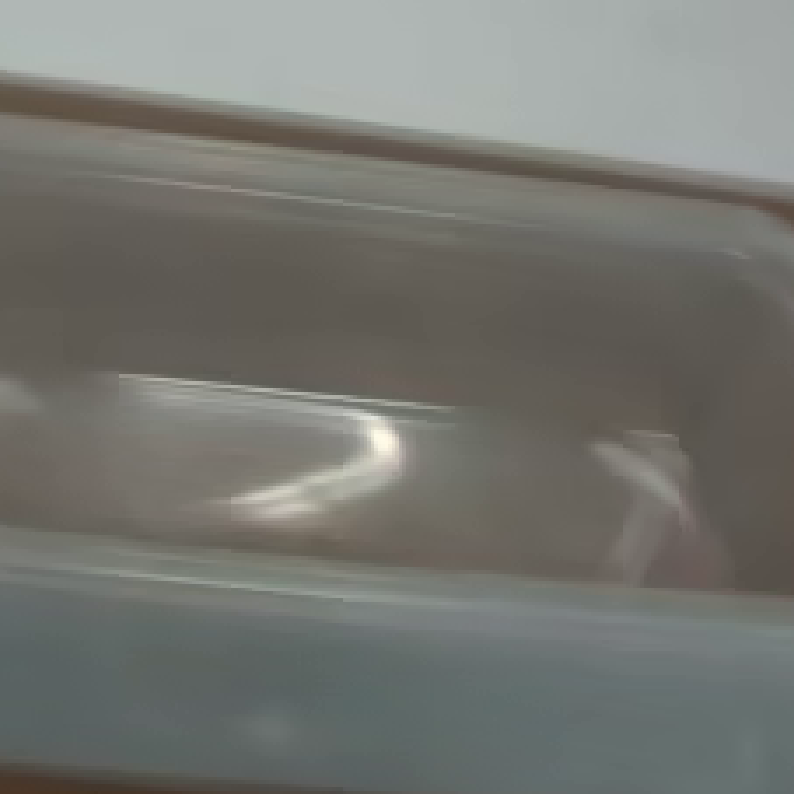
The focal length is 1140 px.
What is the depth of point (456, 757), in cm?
29.3
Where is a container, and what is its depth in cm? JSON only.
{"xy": [176, 459], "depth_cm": 40.9}
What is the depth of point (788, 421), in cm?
37.0
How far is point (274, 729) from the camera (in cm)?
28.6
